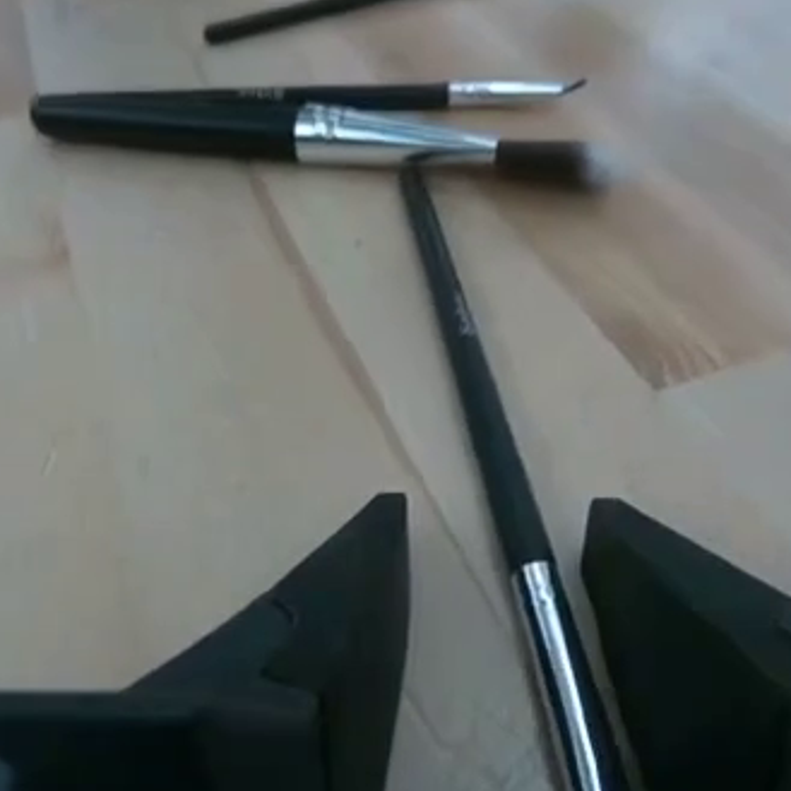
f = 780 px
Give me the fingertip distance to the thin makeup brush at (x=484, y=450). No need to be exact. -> 1 inch
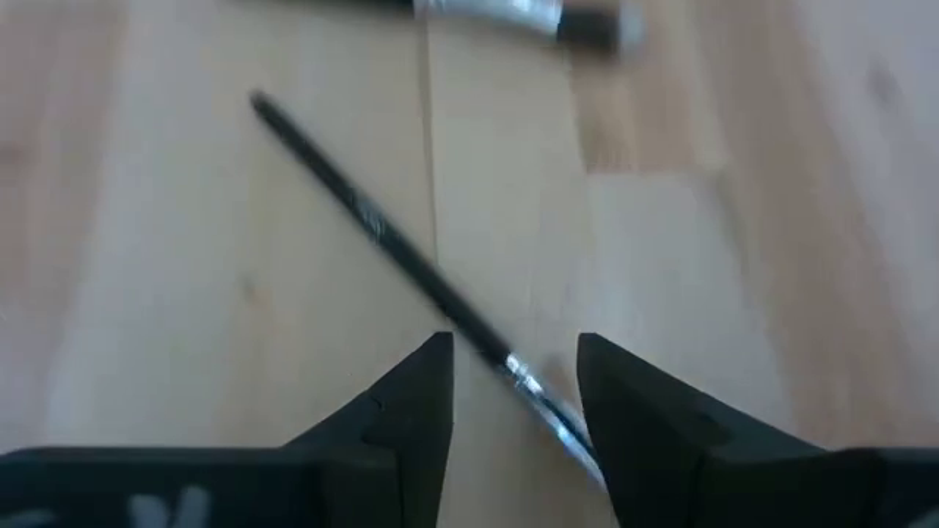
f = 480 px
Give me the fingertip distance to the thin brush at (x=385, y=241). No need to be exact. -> 2 inches
